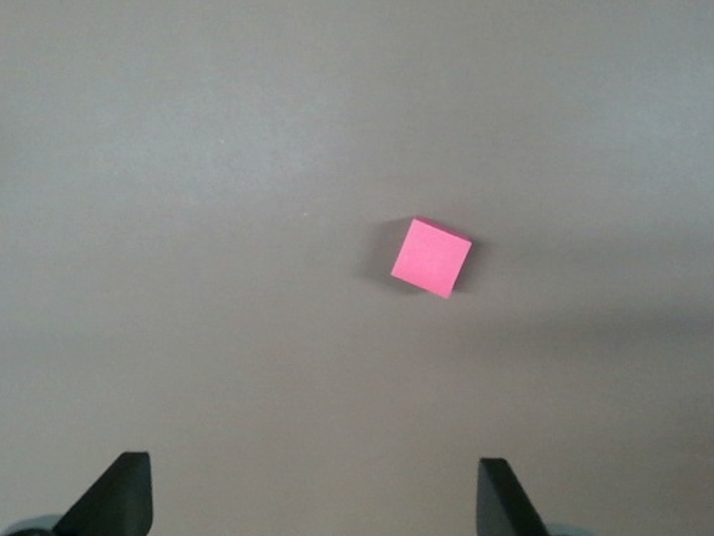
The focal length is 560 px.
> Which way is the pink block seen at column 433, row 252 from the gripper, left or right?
right
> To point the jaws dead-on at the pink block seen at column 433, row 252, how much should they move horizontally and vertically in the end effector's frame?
3.6 inches to the right / 2.1 inches up
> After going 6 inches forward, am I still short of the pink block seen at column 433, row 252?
Yep
